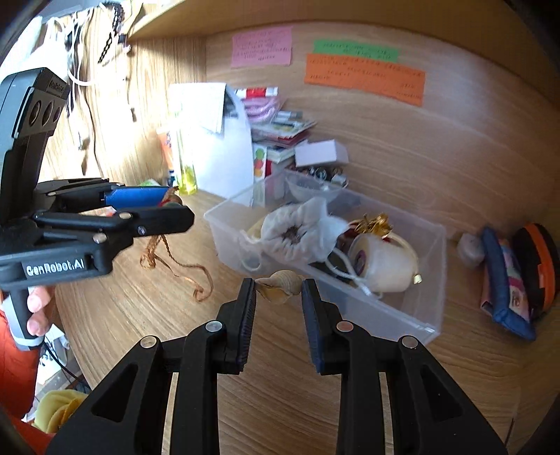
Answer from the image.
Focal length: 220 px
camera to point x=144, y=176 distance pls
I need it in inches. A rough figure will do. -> That's 15 inches.
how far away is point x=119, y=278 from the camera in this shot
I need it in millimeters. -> Around 240 millimeters.
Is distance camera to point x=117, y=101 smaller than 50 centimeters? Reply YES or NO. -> YES
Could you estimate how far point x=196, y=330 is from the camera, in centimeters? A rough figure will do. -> It's roughly 7 centimeters from the lens.
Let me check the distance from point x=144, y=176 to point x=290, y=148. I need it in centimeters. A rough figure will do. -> About 31 centimeters apart.
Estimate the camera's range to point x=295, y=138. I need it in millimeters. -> Point x=295, y=138 sits about 326 millimeters away.
